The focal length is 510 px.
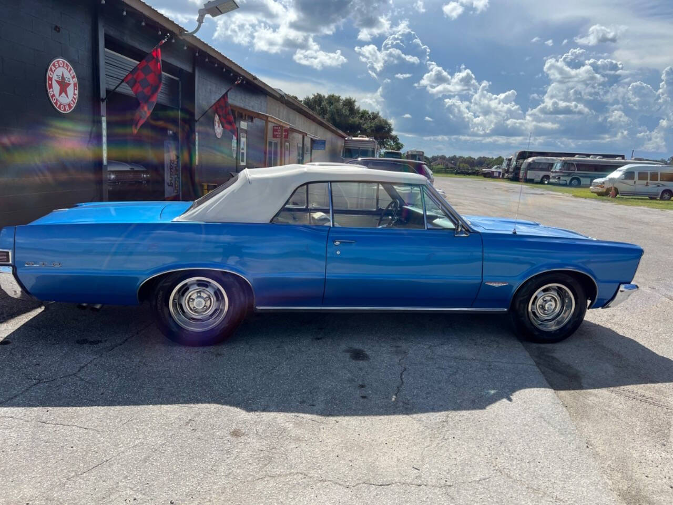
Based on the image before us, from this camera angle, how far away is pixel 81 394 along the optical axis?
316 centimetres

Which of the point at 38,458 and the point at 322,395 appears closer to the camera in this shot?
the point at 38,458

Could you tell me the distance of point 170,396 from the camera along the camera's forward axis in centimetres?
319

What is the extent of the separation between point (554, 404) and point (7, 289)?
12.9ft

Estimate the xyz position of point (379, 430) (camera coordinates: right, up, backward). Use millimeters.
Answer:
(250, -1025, -2930)

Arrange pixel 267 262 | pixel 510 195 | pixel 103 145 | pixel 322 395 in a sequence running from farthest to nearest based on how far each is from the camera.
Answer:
1. pixel 510 195
2. pixel 103 145
3. pixel 267 262
4. pixel 322 395

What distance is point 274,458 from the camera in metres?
2.62

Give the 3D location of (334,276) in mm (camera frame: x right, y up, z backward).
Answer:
(-19, -188, -3988)

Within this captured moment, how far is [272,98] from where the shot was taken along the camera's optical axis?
19.6 meters

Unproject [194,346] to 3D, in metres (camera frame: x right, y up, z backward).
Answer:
(-1.11, -0.73, -3.96)

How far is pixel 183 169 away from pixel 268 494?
1172cm

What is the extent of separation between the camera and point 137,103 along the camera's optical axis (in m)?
11.5

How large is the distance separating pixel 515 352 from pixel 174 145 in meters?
10.8

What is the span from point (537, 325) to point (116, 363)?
3.40m

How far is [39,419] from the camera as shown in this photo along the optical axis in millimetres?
2852

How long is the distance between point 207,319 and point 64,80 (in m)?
5.72

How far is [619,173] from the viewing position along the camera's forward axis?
29812 mm

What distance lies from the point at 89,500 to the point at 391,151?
90.2 ft

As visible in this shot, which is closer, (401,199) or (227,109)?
(401,199)

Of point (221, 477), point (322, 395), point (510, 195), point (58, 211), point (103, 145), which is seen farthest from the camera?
point (510, 195)

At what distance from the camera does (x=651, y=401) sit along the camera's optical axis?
11.5ft

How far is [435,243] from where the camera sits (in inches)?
162

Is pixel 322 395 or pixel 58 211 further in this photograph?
pixel 58 211
